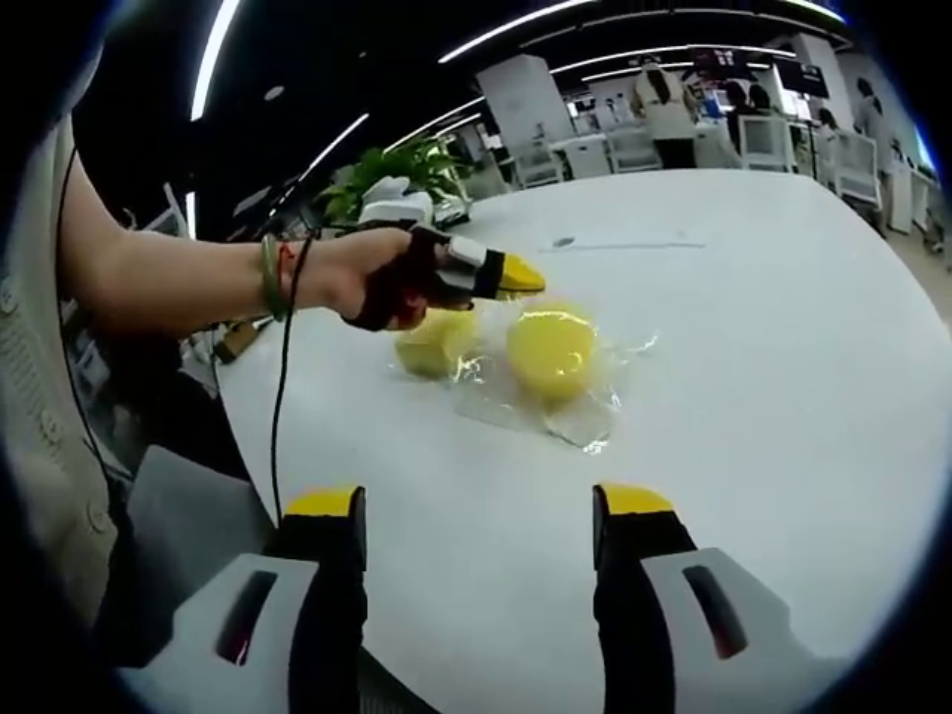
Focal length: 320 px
**Would the pale yellow silicone block at (551, 342) make it through a 200 mm-wide passage? Return JSON.**
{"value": true}

